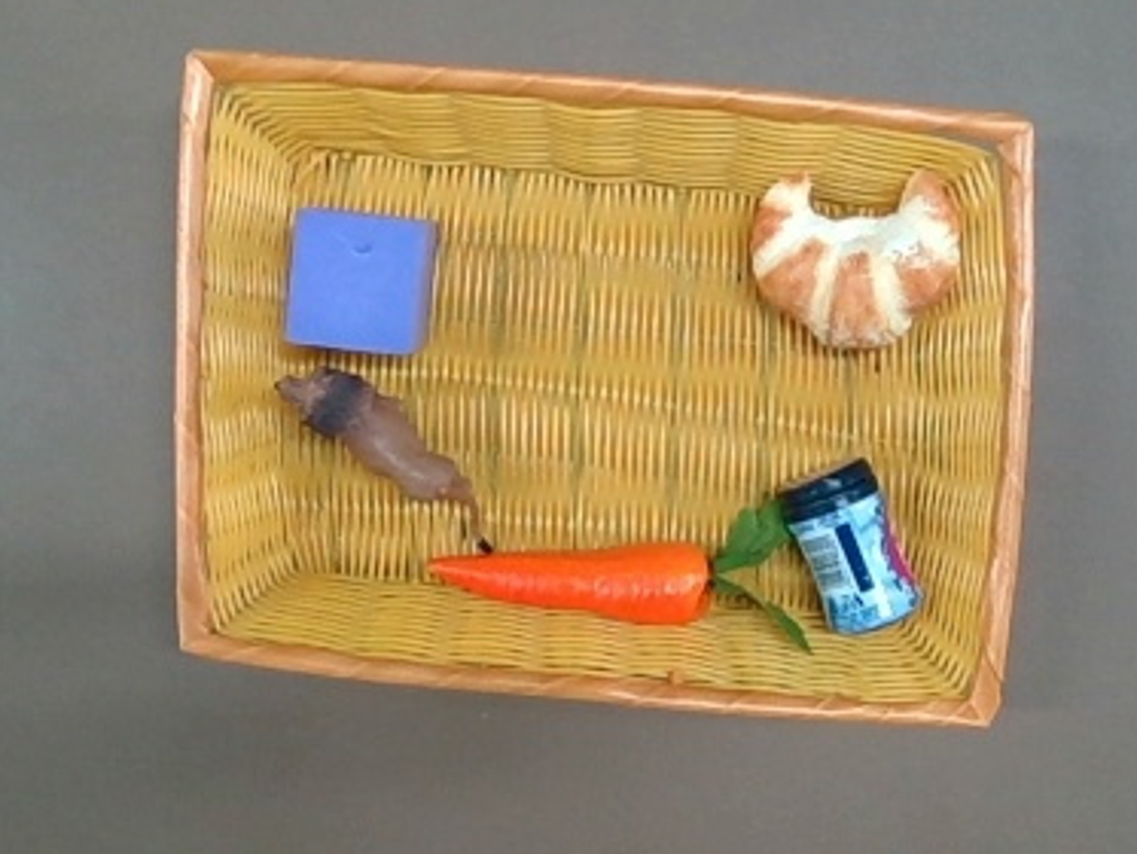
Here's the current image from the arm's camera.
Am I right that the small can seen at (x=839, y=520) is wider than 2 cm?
Yes.
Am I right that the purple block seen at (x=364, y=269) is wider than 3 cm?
Yes.
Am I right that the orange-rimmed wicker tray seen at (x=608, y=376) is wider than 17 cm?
Yes.
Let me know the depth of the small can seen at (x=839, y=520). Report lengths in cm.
Looks like 56.5 cm.
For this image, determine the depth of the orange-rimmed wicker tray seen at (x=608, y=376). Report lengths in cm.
Maybe 60.8 cm.
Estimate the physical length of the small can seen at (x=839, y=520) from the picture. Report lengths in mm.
79 mm, roughly.
